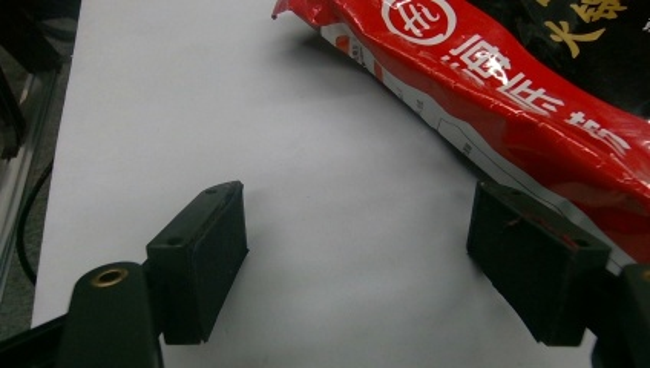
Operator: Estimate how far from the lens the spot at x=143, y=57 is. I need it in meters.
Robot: 0.153
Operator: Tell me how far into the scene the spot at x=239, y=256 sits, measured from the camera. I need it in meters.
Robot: 0.100
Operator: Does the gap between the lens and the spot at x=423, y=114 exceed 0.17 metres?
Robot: Nope.
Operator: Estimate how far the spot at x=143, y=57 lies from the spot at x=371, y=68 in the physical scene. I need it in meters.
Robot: 0.106
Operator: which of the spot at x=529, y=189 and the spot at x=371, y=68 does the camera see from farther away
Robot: spot at x=371, y=68
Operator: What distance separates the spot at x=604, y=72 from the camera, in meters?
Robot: 0.109
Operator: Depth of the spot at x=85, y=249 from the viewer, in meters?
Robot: 0.110
